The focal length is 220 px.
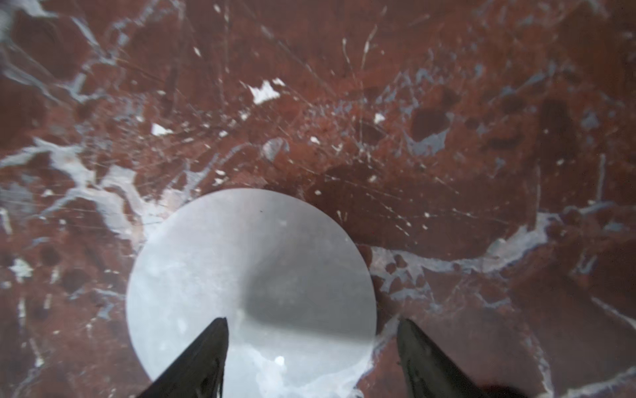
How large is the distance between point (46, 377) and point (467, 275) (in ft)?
0.717

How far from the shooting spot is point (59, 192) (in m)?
0.105

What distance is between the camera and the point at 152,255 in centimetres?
10.8

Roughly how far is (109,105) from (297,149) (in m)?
0.087

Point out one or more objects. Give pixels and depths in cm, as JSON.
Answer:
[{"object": "translucent whitish round disc", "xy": [241, 269], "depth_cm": 10.8}]

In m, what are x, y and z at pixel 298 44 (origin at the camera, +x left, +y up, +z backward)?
(0.005, 0.063, -0.097)

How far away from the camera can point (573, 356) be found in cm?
11.0

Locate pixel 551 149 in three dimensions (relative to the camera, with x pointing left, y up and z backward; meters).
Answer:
(-0.108, 0.022, -0.100)

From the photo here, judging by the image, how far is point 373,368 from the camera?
0.112 metres

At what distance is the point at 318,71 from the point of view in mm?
98

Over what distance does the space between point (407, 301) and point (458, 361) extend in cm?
4.0

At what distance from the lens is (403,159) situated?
0.333 ft

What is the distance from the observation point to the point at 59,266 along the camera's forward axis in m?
0.109

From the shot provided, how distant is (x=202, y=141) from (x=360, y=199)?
77mm

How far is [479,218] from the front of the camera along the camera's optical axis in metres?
0.104
